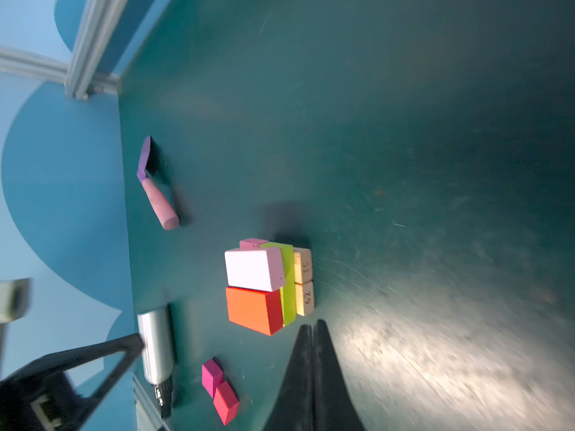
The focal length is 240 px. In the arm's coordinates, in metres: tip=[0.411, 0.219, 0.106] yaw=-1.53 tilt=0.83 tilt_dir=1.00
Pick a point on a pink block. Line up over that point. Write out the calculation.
Pink block: at (211, 373)
Going straight down, the gripper lands at: (395, 274)
Error right in the picture ≈ -0.242 m
Error up in the picture ≈ -0.176 m
Picture right, in the arm's axes = (cos(yaw), sin(yaw)) = (cos(-1.53), sin(-1.53)) = (0.041, -0.999)
Picture up, in the arm's axes = (-sin(yaw), cos(yaw)) = (0.999, 0.041)
Move = error right * picture right + error up * picture up = -0.242 * (0.041, -0.999) + (-0.176) * (0.999, 0.041) = (-0.186, 0.235) m
Goal = tip + move = (0.411, 0.219) + (-0.186, 0.235) = (0.225, 0.454) m
Distance to move = sqrt((-0.186)^2 + 0.235^2) = 0.300 m
Lined up to begin with (within 0.02 m)? 0.300 >= 0.02, so no
